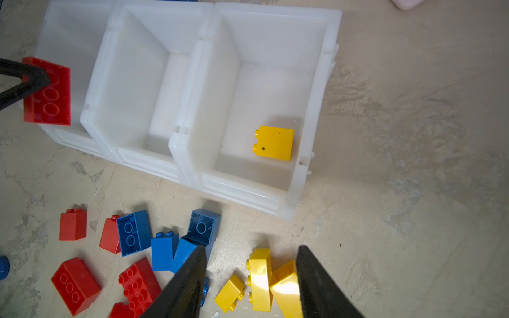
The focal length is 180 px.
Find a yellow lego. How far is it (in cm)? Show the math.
Pixel: (273, 146)
Opposite edges: (257, 140), (292, 145)
Span in the image = √((292 - 257)² + (145 - 140)²) = 35 px
Real span ≈ 3.7 cm
Distance = focal length · real span / span in the image = 180 · 3.7 / 35 = 19.0 cm
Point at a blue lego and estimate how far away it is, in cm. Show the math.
Pixel: (133, 228)
Opposite edges: (130, 214), (137, 251)
Span in the image = √((137 - 130)² + (251 - 214)²) = 38 px
Real span ≈ 5.0 cm
Distance = focal length · real span / span in the image = 180 · 5.0 / 38 = 23.7 cm
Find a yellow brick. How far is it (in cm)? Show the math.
Pixel: (232, 293)
Opposite edges: (222, 287), (239, 300)
Span in the image = √((239 - 222)² + (300 - 287)²) = 21 px
Real span ≈ 2.4 cm
Distance = focal length · real span / span in the image = 180 · 2.4 / 21 = 20.6 cm
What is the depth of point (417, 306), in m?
0.183
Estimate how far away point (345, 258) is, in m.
0.201
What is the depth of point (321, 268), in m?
0.077
